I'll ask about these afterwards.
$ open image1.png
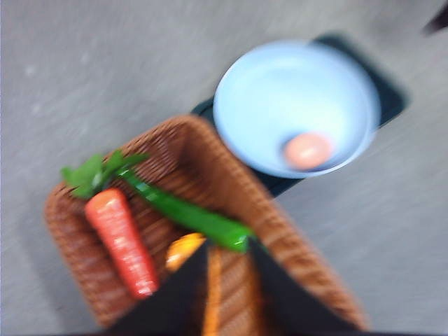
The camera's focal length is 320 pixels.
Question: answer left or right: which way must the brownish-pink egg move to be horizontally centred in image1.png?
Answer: left

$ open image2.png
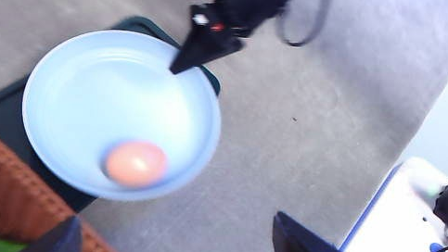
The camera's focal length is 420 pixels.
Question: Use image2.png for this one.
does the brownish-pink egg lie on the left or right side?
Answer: left

